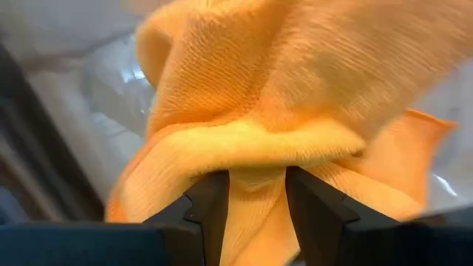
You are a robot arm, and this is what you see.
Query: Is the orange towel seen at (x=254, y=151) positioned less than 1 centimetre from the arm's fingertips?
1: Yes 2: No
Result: 2
